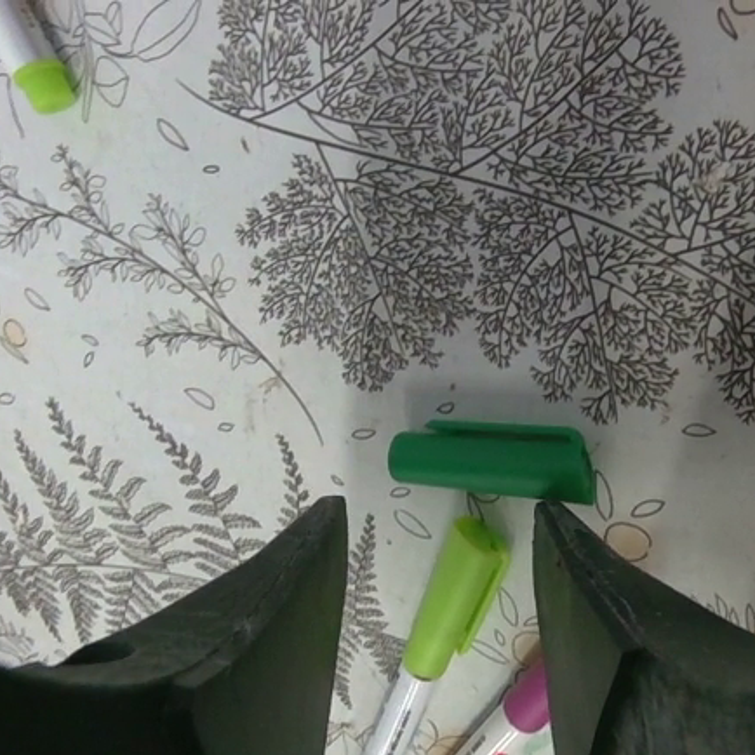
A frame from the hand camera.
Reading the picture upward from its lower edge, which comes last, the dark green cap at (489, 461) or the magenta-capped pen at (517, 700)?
the dark green cap
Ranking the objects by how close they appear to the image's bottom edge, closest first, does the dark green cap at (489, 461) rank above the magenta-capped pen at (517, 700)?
no
